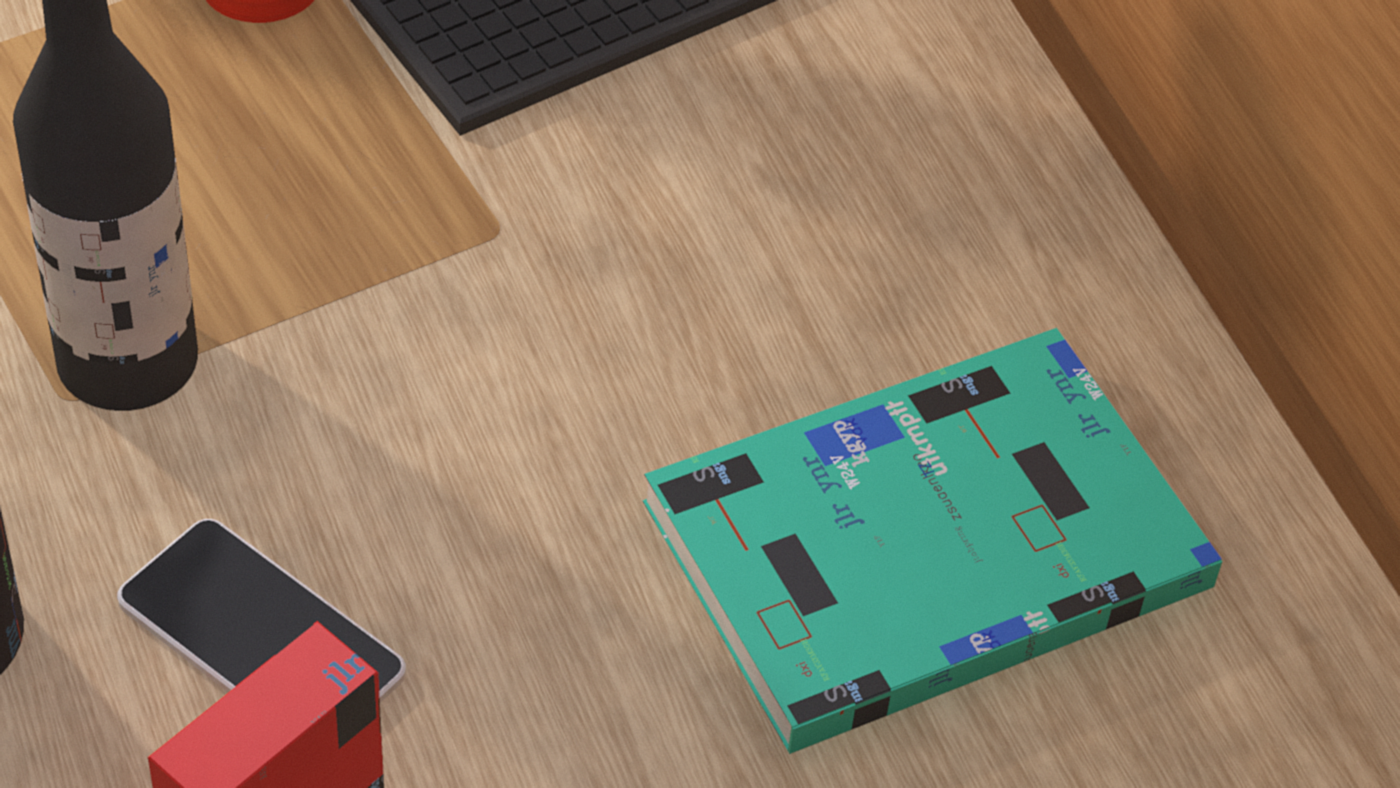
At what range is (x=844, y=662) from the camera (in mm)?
1499

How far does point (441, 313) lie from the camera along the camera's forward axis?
1.66 m

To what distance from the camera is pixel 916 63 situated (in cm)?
179.8

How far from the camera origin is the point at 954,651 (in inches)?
59.31

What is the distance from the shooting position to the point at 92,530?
155.4 centimetres

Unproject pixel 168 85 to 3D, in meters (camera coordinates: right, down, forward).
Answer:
(-0.309, -0.179, 1.753)

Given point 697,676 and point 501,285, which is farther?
point 501,285

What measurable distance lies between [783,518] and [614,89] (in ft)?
1.11

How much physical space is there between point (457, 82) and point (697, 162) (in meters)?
0.15

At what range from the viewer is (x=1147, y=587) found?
60.53 inches

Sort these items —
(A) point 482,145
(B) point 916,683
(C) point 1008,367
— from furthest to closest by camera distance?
(A) point 482,145 > (C) point 1008,367 > (B) point 916,683

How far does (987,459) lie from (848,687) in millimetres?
164

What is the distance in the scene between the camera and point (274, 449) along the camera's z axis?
5.225 ft

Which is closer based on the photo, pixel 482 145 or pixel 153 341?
pixel 153 341

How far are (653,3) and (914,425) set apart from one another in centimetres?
34.8

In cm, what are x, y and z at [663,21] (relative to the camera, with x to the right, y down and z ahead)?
(-2.2, -22.1, 178.9)

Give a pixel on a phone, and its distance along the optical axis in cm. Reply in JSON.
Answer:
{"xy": [237, 608], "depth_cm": 151.8}

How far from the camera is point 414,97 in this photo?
1758 millimetres
